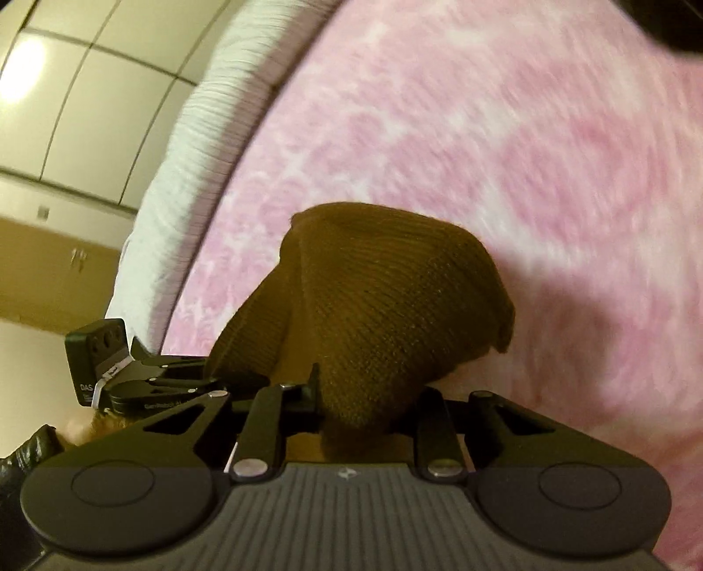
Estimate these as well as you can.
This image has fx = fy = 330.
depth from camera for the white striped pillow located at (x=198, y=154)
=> Relative to the camera, the white striped pillow located at (x=198, y=154) sits at a depth of 0.626 metres.
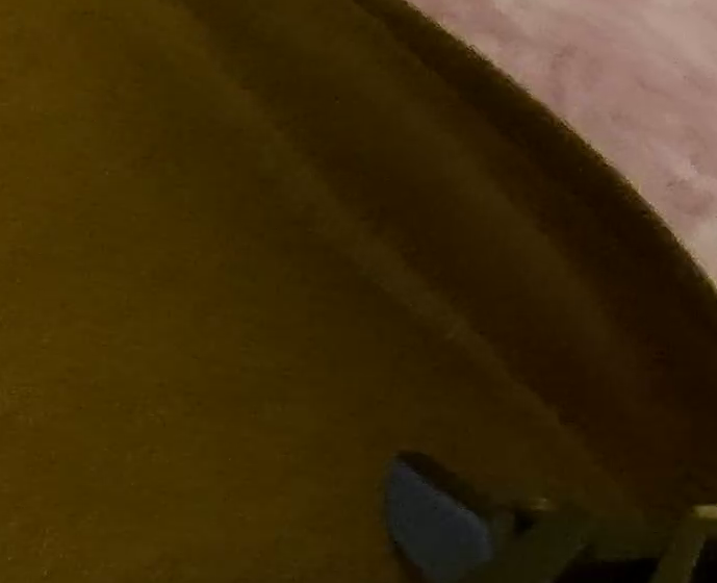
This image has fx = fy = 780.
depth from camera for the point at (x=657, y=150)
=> Relative to the camera, the point at (x=657, y=150) sits at a depth of 0.294 metres.
